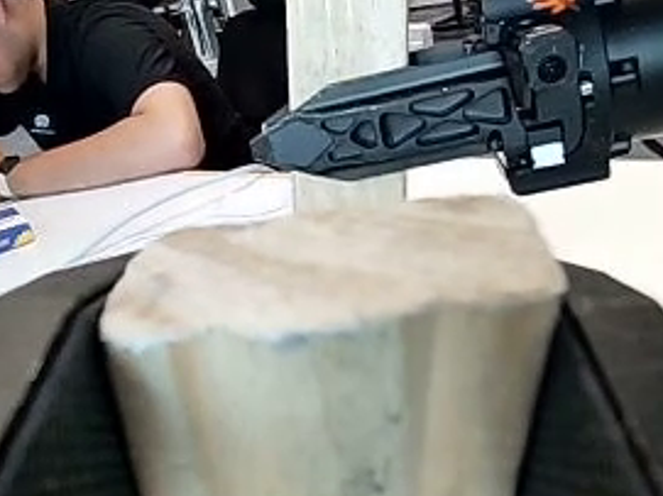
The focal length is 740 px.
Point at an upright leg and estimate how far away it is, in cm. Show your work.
Location: (341, 433)
Opposite edges: (138, 475), (517, 475)
Apparent size = 517 - 138 = 379 px
True size: about 4.0 cm
Distance = focal length * true size / apparent size = 740 * 4.0 / 379 = 7.8 cm
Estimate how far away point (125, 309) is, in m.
0.07
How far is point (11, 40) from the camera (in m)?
1.02
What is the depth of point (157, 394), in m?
0.07
